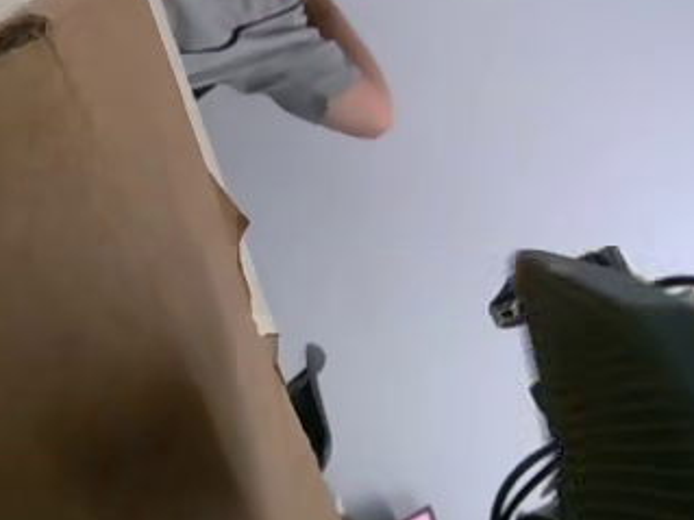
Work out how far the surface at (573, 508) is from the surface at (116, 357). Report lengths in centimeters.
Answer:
~4.5 cm
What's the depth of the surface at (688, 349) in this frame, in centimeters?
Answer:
~7.4 cm
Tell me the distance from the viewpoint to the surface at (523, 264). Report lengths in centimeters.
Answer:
~9.9 cm
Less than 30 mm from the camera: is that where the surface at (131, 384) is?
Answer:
no
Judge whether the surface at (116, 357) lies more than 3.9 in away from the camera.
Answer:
no
